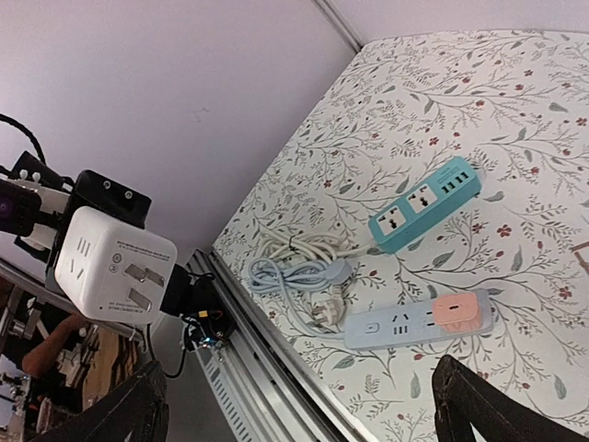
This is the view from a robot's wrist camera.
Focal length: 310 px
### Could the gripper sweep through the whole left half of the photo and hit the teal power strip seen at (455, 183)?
No

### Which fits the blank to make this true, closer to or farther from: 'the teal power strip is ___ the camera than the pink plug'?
Farther from

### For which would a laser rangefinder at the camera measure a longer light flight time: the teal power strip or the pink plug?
The teal power strip

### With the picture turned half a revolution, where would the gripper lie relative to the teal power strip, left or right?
Right

